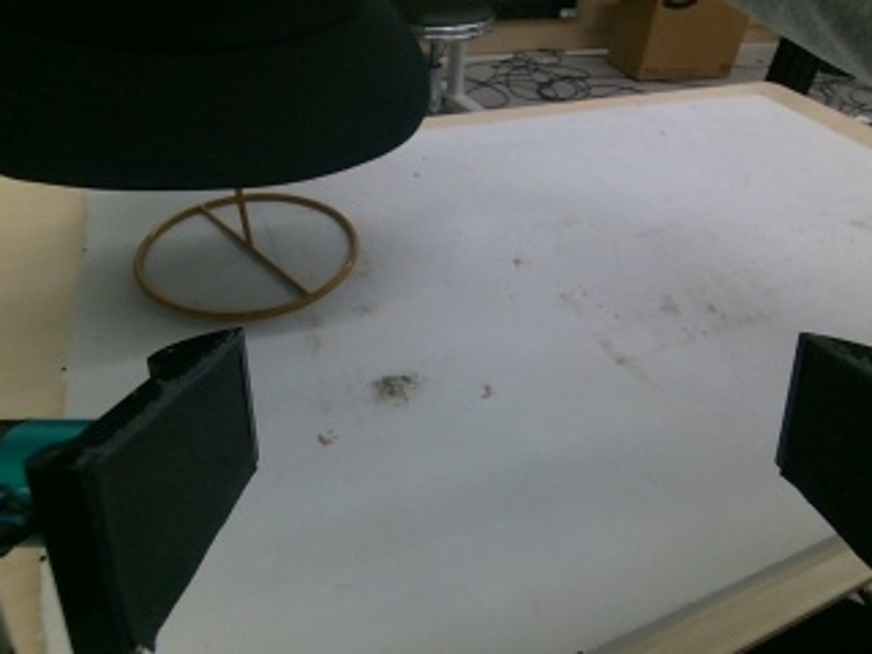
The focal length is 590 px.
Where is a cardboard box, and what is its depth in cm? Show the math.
Location: (677, 36)
Edge pixels: (611, 39), (742, 39)
Span in the image = 742 − 611 = 131 px
Real span ≈ 57.2 cm
Distance = focal length × real span / span in the image = 590 × 57.2 / 131 = 257.6 cm
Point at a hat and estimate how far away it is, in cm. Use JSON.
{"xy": [99, 94], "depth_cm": 25.7}
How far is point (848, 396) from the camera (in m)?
0.083
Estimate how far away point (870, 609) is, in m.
0.274
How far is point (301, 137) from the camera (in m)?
0.278
